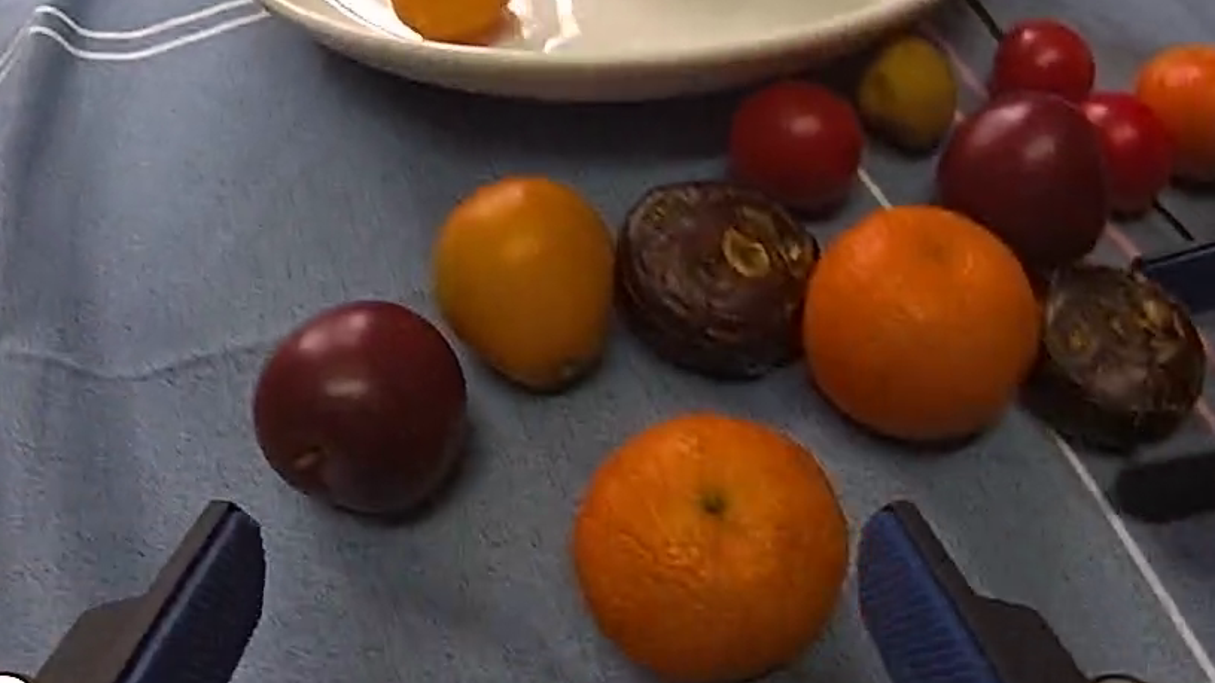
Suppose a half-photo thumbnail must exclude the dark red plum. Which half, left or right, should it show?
Right
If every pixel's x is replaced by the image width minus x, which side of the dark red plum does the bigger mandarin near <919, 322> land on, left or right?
Left
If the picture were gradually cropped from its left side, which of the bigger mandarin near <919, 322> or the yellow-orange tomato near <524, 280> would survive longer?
The bigger mandarin
